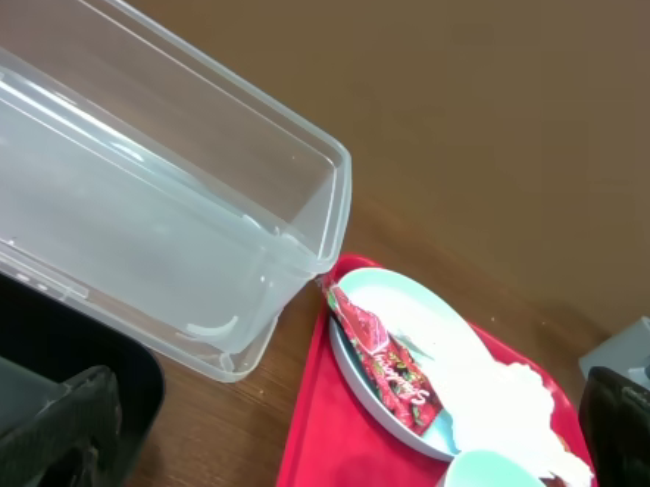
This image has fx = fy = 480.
The gripper needs to line up with the red tray @ (344,452); what side-to-side move does that take?
Answer: Left: 0.5 cm
Point the gripper at the red tray @ (344,452): going by the camera picture, up or down?
Answer: Down
Looking down the gripper's axis, how far ahead of the tips is the red tray @ (344,452)?
Answer: Approx. 13.5 cm
